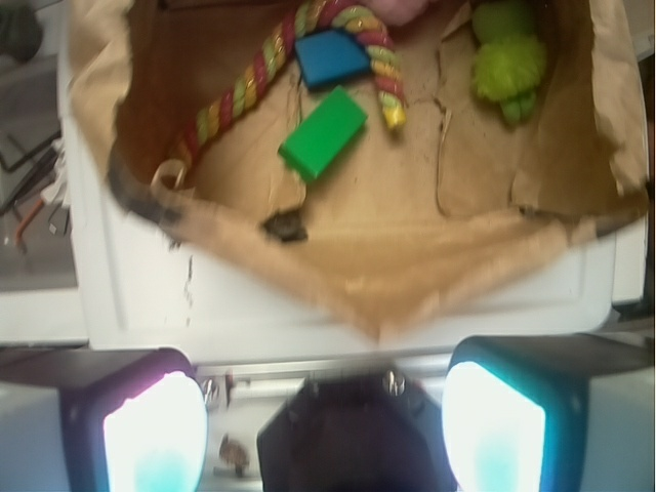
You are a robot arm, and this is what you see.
The distance between the camera and point (53, 58) comes out to 29 centimetres.
Point (142, 211) appears at a camera distance of 12 centimetres.
In the real scene, point (500, 322) and point (361, 135) are separated by 18 centimetres, point to point.
Measured point to point, point (351, 87) and point (207, 350) are 24 centimetres apart.
The range from the camera to point (230, 193) is 25 centimetres.
